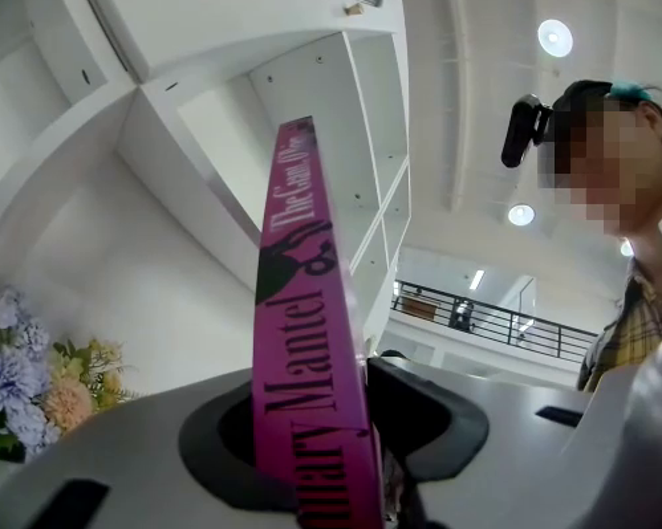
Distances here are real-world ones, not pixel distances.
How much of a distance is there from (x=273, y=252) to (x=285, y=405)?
0.068 meters

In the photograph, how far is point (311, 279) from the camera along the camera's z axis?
92 millimetres

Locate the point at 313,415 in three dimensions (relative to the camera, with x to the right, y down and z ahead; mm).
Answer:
(-6, 55, 63)

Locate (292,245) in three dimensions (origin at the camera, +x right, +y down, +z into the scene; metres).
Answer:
(-0.019, -0.009, 0.099)

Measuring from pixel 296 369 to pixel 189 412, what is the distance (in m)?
0.043

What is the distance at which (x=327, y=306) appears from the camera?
0.085 meters

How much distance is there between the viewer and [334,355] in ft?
0.244

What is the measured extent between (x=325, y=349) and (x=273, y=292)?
3.4 centimetres

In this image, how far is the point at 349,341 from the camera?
7.6 centimetres

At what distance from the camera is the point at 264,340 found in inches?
3.08

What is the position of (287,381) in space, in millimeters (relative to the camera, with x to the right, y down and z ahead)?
(-17, 46, 71)

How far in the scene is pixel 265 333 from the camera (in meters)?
0.080

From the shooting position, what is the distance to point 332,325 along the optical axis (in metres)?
0.081

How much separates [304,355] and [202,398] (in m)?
0.044

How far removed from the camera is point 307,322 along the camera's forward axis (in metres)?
0.082

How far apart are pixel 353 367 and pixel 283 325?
3.3 centimetres

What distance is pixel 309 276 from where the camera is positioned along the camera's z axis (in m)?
0.093
